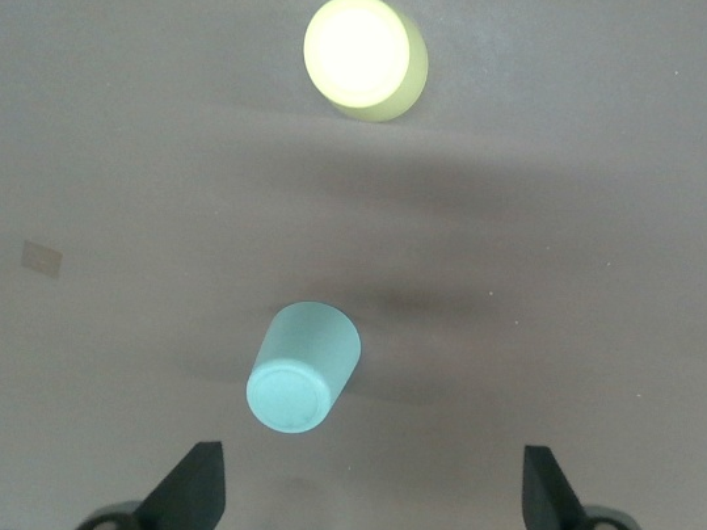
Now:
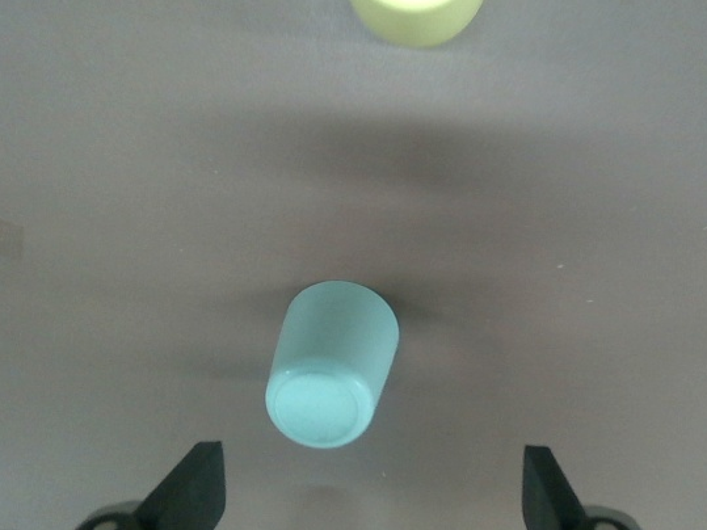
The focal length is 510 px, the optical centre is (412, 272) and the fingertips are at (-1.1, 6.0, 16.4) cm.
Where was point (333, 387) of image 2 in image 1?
[299, 384]
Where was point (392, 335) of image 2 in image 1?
[354, 345]
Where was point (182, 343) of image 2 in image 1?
[182, 349]
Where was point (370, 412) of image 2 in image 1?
[328, 406]
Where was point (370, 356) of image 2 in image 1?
[331, 361]
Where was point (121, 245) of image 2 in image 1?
[138, 269]
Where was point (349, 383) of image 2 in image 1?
[312, 382]
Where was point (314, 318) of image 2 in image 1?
[289, 329]
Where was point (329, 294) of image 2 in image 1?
[304, 311]
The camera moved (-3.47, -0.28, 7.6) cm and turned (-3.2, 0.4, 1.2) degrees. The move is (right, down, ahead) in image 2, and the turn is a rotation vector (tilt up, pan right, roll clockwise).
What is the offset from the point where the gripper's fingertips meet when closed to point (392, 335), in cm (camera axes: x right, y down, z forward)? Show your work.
Same point in image 1: (354, 345)
Lens distortion: small
Without the rotation = (354, 345) rotated by (3.2, -0.4, -1.2) degrees = (352, 317)
Disparity in x = 352 - 392 = -40 px
Pixels from centre = 352 - 412 = -60 px
Depth = (focal length * move right - pixels from centre * move ahead) / disparity = (510 * (-3.47) - (-60) * 7.6) / (-40) = (-1769.7 - (-456)) / (-40) = -1313.7 / (-40) = 32.8 cm
Right of the camera = (x - centre x) * depth / focal length = (392 - 412) * 32.8 / 510 = -1.3 cm
Down from the camera = (y - centre y) * depth / focal length = (335 - 272) * 32.8 / 510 = 4.1 cm
Offset = (right, down, depth) - fingertips = (-1.3, 4.1, 32.8) - (-1.1, 6.0, 16.4) = (-0.2, -1.9, 16.4) cm
Between the fingers? no
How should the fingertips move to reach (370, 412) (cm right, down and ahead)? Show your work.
Same point in image 1: (328, 406)
Lens distortion: small
Without the rotation = (328, 406) rotated by (3.2, -0.4, -1.2) degrees = (328, 378)
Disparity in x = 328 - 370 = -42 px
Pixels from centre = 328 - 412 = -84 px
Depth = (focal length * move right - pixels from centre * move ahead) / disparity = (510 * (-3.47) - (-84) * 7.6) / (-42) = (-1769.7 - (-638.4)) / (-42) = -1131.3 / (-42) = 26.9 cm
Right of the camera = (x - centre x) * depth / focal length = (370 - 412) * 26.9 / 510 = -2.2 cm
Down from the camera = (y - centre y) * depth / focal length = (412 - 272) * 26.9 / 510 = 7.4 cm
Offset = (right, down, depth) - fingertips = (-2.2, 7.4, 26.9) - (-1.1, 6.0, 16.4) = (-1.1, 1.4, 10.5) cm
Between the fingers? no
